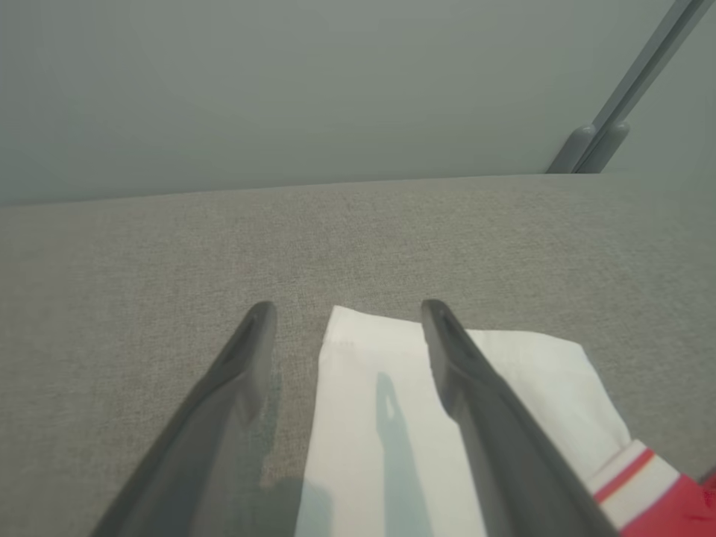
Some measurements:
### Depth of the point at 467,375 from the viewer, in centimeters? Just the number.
7.6

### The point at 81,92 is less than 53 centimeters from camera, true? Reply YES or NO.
YES

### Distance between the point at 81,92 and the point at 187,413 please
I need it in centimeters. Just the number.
46.1

